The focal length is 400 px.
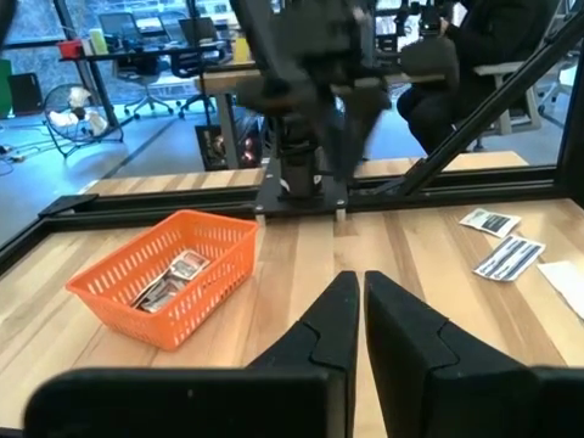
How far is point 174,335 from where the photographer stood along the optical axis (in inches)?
14.01

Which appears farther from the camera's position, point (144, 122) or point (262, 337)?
point (144, 122)

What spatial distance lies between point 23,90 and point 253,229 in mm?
4920

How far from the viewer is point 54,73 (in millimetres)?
4216

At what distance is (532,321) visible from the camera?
333mm

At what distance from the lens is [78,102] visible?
3916 millimetres

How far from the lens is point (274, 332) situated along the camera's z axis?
1.209ft

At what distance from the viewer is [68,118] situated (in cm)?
393.2

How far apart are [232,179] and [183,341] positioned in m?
0.382

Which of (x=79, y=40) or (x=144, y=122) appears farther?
(x=144, y=122)

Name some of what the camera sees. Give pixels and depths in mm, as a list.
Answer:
- orange tray (167, 279): 426 mm

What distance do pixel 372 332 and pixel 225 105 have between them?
1.827m

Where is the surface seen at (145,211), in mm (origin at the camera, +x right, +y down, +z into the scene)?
(-213, -11, 597)

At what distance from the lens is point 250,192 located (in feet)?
2.026

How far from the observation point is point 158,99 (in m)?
4.401

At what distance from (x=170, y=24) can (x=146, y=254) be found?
164.08 inches

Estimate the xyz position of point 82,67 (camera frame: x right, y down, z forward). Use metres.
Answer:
(-2.081, -1.510, 4.108)

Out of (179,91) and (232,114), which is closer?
(232,114)
